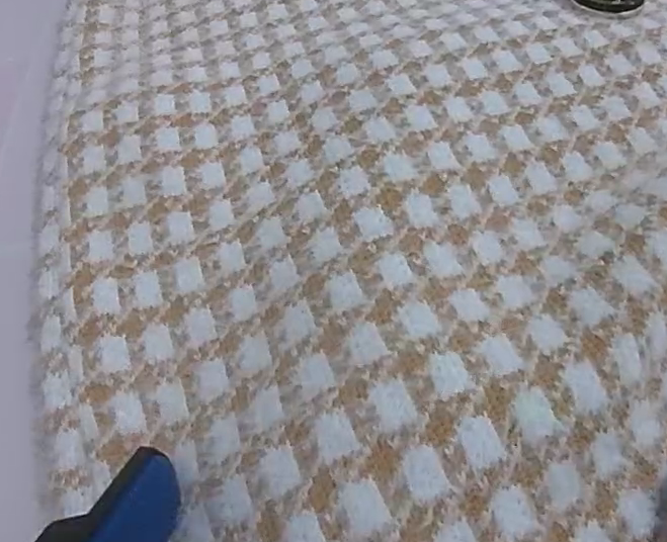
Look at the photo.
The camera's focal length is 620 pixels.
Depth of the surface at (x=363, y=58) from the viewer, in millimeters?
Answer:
162mm
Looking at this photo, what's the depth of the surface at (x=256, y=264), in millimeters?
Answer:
132mm
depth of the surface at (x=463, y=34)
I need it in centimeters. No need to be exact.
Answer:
17cm
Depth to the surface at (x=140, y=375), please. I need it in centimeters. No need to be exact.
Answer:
12cm
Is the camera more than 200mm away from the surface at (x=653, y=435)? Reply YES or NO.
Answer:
NO
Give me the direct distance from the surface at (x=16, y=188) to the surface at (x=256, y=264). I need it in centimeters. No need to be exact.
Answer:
9cm
